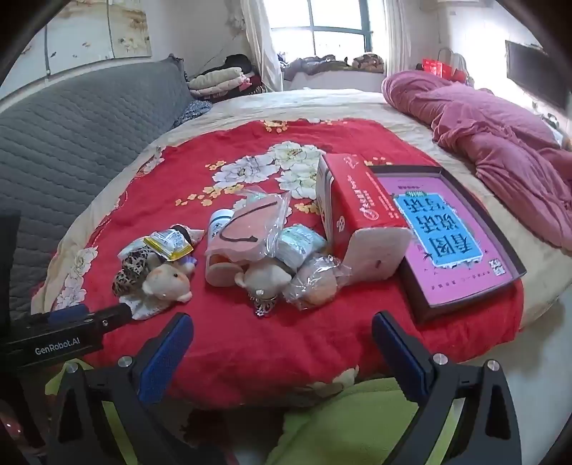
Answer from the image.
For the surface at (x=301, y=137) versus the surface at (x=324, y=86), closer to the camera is the surface at (x=301, y=137).
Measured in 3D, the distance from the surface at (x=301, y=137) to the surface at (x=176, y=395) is 672 mm.
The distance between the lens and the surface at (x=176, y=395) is 205 mm.
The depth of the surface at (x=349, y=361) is 186 mm.
